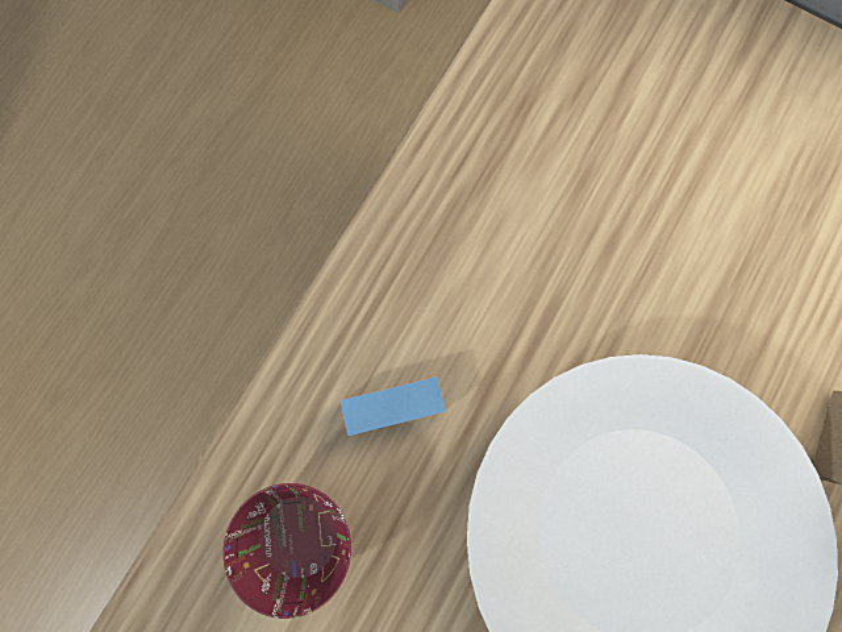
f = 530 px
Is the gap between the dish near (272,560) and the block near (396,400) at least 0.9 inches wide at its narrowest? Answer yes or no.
Yes.
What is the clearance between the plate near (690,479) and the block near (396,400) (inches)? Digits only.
1.4
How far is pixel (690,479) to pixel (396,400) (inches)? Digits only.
8.1
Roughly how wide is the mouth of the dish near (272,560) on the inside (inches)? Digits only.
3.0
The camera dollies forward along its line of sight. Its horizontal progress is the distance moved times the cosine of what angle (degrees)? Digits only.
81
